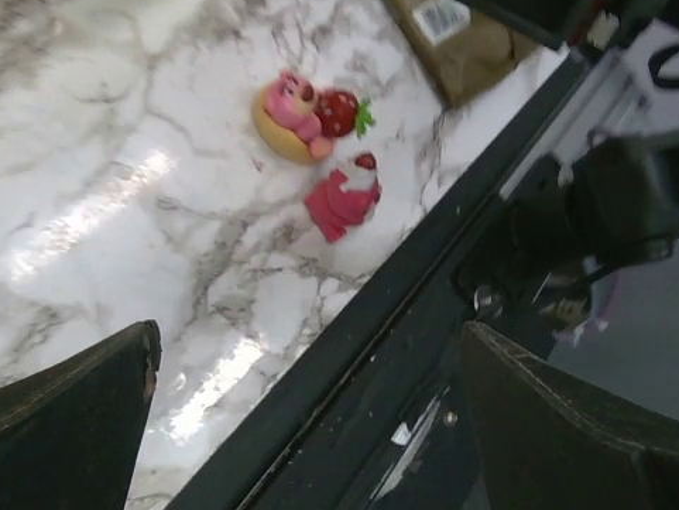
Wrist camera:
(1) How wide does the hand have to open to take the small pink cream-topped toy at (301, 119) (cm)? No need to be exact. Answer in JSON.
Solution: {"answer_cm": 6}
(2) Which is at less depth: the small pink cream-topped toy at (301, 119) or the marble? Answer in JSON.
Solution: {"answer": "marble"}
